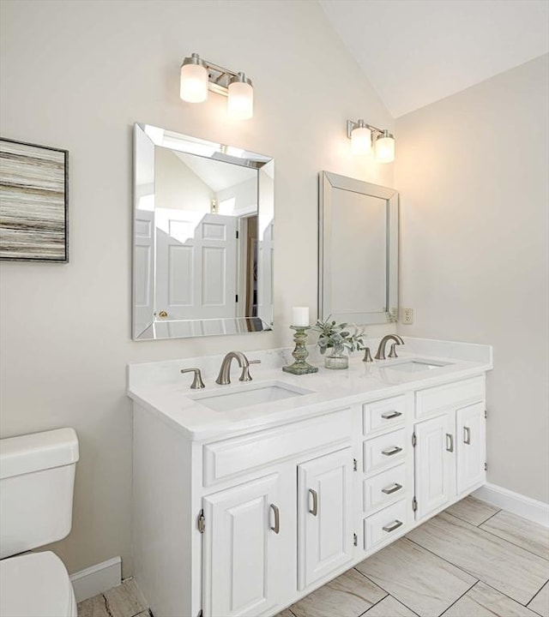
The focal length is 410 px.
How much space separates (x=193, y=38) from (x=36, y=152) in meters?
0.88

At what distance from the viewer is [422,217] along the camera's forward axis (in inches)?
99.7

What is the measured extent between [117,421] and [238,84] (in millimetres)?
1490

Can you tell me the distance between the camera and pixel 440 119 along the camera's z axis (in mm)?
2414

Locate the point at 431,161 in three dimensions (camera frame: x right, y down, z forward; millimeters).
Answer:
(945, -883, 2463)

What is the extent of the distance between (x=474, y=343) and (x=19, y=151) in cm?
229

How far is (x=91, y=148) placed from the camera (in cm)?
153

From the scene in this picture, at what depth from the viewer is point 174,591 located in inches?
50.9

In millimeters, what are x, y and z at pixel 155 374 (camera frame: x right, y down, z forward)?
(-487, 272, 1681)

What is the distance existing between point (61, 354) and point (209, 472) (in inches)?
28.4

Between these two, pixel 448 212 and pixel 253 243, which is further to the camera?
pixel 448 212

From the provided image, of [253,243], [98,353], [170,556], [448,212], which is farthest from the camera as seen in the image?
[448,212]

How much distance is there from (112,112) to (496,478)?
2553 mm

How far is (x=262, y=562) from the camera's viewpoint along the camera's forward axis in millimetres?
1313

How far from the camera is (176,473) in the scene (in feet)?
4.18

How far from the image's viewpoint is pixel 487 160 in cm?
221

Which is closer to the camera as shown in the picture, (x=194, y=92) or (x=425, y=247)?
(x=194, y=92)

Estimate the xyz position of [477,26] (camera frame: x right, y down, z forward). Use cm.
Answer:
(100, -139, 202)

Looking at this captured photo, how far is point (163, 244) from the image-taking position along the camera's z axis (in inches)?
66.1

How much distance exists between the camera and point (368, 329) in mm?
2512

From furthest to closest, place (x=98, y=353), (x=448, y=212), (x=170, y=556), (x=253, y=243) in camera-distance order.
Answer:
1. (x=448, y=212)
2. (x=253, y=243)
3. (x=98, y=353)
4. (x=170, y=556)

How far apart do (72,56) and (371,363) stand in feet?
6.18

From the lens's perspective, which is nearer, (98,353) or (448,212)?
(98,353)
